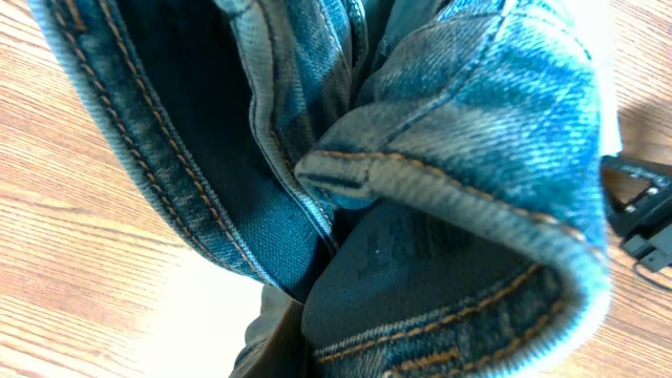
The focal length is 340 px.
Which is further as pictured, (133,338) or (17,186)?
(133,338)

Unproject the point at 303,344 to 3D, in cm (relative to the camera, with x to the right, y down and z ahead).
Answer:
(-0.7, 3.1, 6.9)

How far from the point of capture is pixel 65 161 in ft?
1.08

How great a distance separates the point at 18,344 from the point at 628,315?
680 millimetres

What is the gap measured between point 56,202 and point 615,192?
542 mm

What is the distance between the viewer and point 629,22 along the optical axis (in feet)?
1.03

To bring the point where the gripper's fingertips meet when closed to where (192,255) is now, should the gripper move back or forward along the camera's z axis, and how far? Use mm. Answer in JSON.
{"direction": "forward", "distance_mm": 259}

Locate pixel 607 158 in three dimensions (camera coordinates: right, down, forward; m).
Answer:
(0.250, -0.030, 0.312)

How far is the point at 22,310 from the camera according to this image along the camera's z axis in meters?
0.36

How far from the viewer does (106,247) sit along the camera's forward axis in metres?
0.35

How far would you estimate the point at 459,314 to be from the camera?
0.06 metres

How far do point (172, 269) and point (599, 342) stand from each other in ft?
1.59

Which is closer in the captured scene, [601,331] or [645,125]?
[645,125]

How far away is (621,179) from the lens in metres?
0.31

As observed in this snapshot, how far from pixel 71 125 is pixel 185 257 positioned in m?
0.17

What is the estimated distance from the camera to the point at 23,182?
33.3 cm

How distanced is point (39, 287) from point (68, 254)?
0.05 m

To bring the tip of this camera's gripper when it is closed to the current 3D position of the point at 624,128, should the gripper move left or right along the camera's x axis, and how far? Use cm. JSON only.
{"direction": "right", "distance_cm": 28.6}

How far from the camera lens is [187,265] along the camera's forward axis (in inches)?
14.01

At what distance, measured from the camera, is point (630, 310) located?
0.38 m

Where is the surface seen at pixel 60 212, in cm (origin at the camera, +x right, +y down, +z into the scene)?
(-27.9, 2.2, 34.0)

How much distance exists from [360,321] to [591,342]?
0.46 metres

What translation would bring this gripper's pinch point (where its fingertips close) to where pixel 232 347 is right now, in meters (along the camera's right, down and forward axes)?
(-0.116, 0.141, 0.284)

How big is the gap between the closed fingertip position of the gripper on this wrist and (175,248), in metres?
0.31
